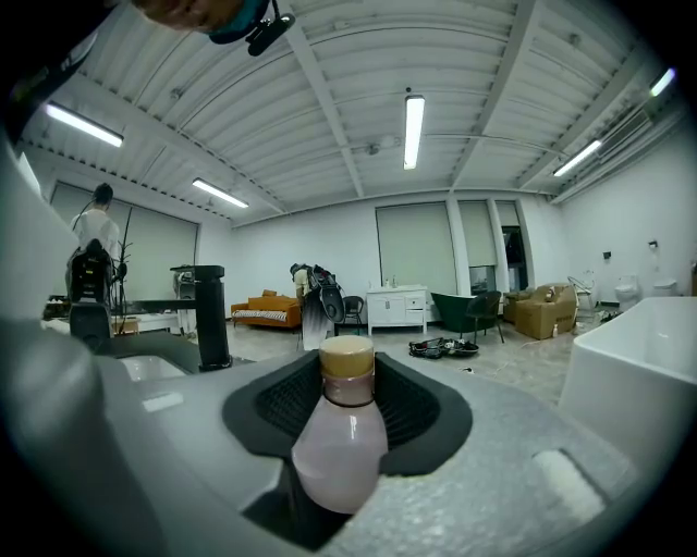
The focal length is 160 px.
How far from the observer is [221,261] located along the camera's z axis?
3723mm

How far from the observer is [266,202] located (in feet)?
10.013

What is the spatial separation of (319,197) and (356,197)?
0.825m

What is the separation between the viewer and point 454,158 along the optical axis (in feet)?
7.066

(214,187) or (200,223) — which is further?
(200,223)

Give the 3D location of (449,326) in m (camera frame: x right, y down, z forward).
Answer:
(1.692, 0.891, 2.461)

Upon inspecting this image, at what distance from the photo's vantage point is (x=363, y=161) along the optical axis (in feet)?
7.800

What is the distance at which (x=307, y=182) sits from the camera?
283.7cm

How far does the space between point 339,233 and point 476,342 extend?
3.105 metres

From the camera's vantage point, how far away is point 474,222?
2.912 meters

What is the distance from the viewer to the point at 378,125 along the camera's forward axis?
165.5 cm

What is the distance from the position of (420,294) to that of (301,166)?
9.428 ft

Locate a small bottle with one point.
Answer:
(340, 447)

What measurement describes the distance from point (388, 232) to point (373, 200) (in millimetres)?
779

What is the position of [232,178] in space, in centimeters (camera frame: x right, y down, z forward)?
(-191.5, -157.2, 215.9)

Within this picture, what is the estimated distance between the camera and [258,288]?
3.843m

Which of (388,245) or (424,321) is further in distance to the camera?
(388,245)

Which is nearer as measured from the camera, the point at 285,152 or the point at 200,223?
the point at 285,152
